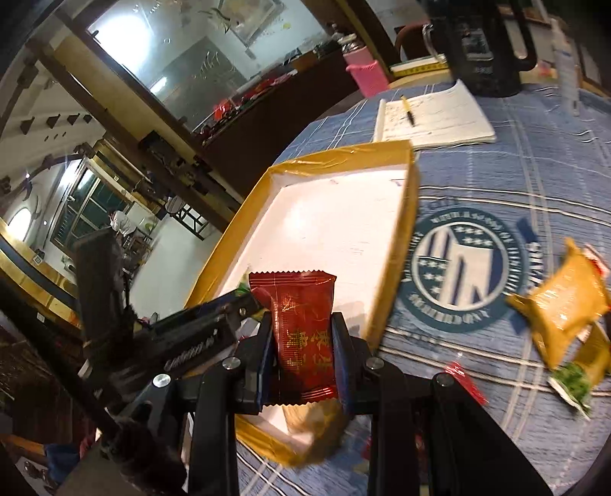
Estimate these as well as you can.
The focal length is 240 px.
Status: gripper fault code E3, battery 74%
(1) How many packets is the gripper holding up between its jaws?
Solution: The gripper is holding one packet.
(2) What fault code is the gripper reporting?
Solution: The gripper is reporting fault code E3.
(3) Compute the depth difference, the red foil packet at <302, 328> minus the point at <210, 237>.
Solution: -2.228 m
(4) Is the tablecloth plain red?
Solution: No, the tablecloth is blue with pale lines.
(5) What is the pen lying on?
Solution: A white notepad.
